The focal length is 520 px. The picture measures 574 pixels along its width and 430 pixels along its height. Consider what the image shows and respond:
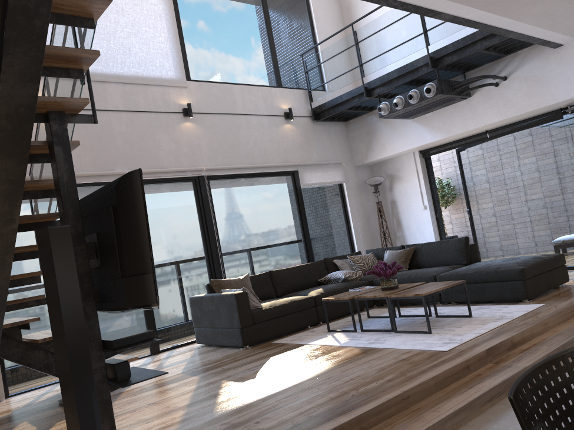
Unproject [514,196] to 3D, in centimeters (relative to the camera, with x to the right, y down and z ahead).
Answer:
(331, -27, 760)

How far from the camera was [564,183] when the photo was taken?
682cm

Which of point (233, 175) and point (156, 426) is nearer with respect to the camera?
point (156, 426)

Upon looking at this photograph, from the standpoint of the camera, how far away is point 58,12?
2.74m

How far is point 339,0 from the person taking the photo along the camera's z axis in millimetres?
9004

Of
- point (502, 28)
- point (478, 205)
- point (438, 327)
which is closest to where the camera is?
point (438, 327)

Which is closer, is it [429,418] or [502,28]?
[429,418]

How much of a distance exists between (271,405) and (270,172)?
4631 mm

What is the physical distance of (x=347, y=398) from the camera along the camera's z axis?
3.12 metres

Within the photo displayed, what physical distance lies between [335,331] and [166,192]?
2.72m

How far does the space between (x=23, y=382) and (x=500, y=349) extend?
441 cm

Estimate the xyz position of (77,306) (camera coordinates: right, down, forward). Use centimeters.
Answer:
(-83, 37, 208)

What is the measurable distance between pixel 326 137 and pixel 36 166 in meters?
4.89

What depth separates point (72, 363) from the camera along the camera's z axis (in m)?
2.02

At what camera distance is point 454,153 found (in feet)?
36.6

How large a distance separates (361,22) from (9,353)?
278 inches

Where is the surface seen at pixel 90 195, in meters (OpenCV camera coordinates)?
(-1.21, -0.12, 3.22)

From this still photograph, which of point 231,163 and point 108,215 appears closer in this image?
point 108,215

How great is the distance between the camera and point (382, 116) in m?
7.15

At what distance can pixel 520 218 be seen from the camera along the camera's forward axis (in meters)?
7.55

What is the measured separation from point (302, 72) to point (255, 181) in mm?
2107

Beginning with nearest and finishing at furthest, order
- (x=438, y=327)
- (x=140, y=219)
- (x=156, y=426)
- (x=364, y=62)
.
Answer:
(x=140, y=219)
(x=156, y=426)
(x=438, y=327)
(x=364, y=62)

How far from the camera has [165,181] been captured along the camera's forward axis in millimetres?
6447
